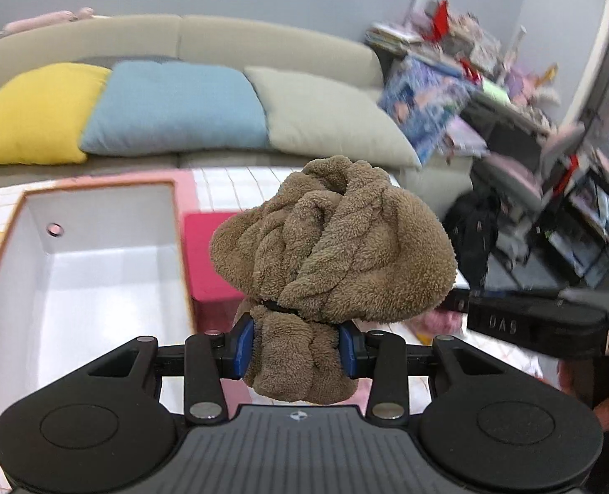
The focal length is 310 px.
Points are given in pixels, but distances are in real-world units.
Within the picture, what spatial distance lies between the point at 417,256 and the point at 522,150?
2245 mm

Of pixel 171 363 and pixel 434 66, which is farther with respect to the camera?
pixel 434 66

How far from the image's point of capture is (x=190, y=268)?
258mm

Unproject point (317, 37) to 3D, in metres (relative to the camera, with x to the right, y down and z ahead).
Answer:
(0.064, -0.963, 1.188)

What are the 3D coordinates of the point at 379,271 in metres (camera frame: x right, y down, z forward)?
(0.029, 0.009, 0.116)

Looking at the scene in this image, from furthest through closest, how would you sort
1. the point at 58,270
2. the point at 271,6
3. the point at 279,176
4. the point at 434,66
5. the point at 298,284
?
1. the point at 271,6
2. the point at 434,66
3. the point at 279,176
4. the point at 58,270
5. the point at 298,284

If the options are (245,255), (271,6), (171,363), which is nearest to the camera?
(171,363)

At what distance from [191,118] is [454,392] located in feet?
2.119

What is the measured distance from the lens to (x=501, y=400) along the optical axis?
0.055 meters

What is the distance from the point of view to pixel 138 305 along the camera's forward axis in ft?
1.108

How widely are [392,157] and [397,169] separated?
10.7cm

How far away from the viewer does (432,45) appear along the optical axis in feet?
4.353

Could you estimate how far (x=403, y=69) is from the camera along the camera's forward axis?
3.133 ft

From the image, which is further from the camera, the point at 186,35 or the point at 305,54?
the point at 305,54

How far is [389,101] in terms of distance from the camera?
98.3 centimetres

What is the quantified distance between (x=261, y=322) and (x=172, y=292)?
28.2 cm

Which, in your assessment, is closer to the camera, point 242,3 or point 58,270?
point 58,270

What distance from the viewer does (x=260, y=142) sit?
2.158 feet

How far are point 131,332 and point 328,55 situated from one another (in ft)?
4.498

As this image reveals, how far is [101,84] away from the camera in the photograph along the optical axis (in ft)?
1.905

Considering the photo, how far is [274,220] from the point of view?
0.135 metres

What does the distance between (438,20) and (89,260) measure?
186.9 centimetres

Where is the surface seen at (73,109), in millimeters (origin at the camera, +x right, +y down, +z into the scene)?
(-500, -300, 485)
